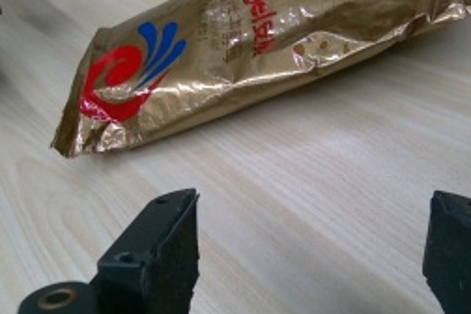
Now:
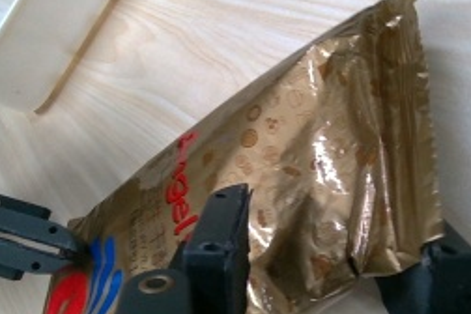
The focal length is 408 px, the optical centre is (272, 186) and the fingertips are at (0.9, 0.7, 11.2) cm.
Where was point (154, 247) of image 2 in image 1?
[226, 29]
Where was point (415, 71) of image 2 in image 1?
out of view
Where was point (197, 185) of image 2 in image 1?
out of view
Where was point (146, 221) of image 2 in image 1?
[220, 13]
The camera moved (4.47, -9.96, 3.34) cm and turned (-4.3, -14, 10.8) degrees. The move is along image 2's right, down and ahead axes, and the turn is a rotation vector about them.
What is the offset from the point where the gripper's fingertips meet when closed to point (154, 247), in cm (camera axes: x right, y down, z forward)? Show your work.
Same point in image 1: (226, 29)
Lens distortion: small
Corrected for the turn = (226, 29) rotated by (4.3, 14, -10.8) degrees = (293, -4)
Disparity in y = -4 - 247 = -251 px
Pixels from centre = -4 - 186 = -190 px
Depth = (focal length * move down - pixels from centre * move ahead) / disparity = (408 * (-9.96) - (-190) * 3.34) / (-251) = (-4063.68 - (-634.6)) / (-251) = -3429.08 / (-251) = 13.7 cm
Right of the camera = (x - centre x) * depth / focal length = (154 - 272) * 13.7 / 408 = -4.0 cm
Down from the camera = (y - centre y) * depth / focal length = (247 - 186) * 13.7 / 408 = 2.0 cm
Offset = (right, down, depth) - fingertips = (-4.0, 2.0, 13.7) - (0.9, 0.7, 11.2) = (-4.9, 1.3, 2.5) cm
Between the fingers? no
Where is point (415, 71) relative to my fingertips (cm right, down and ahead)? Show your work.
Same point in image 1: out of view, so can't triangulate
Depth by eye: about 8.5 cm
Right of the camera = (x - centre x) * depth / focal length = (415 - 272) * 8.5 / 408 = 3.0 cm
Down from the camera = (y - centre y) * depth / focal length = (71 - 186) * 8.5 / 408 = -2.4 cm
Offset = (right, down, depth) - fingertips = (3.0, -2.4, 8.5) - (0.9, 0.7, 11.2) = (2.1, -3.1, -2.7) cm
Between the fingers? no
